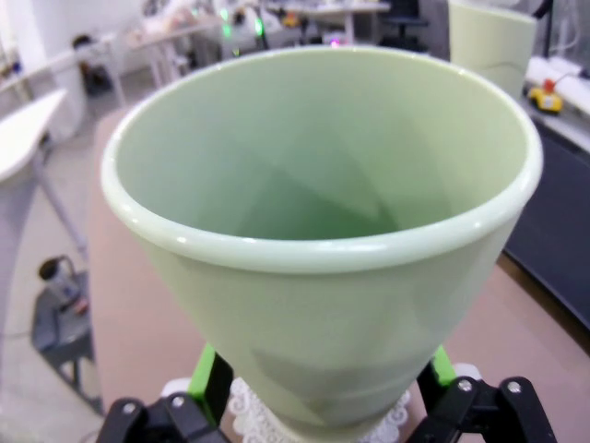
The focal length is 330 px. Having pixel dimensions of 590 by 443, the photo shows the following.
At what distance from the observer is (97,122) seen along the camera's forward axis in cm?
299.1

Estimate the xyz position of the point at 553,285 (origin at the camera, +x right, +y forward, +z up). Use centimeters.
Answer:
(18.9, 19.2, -4.2)

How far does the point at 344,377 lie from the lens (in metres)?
0.068

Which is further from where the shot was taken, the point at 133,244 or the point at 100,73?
the point at 100,73

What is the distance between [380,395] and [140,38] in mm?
1970

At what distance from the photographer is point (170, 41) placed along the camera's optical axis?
1582mm

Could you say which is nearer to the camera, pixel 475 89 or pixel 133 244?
pixel 475 89

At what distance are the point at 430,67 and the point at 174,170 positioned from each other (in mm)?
74

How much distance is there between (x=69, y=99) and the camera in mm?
2758

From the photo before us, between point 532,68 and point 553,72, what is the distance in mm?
97

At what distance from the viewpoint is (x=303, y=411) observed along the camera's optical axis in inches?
3.61

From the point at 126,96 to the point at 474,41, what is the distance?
362.0 cm

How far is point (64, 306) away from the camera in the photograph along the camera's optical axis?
0.787 metres

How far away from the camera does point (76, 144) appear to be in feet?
8.705

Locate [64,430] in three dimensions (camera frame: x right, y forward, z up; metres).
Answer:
(-0.848, 0.868, -0.748)

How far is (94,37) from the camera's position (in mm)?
2107

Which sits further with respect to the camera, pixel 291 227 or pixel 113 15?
pixel 113 15
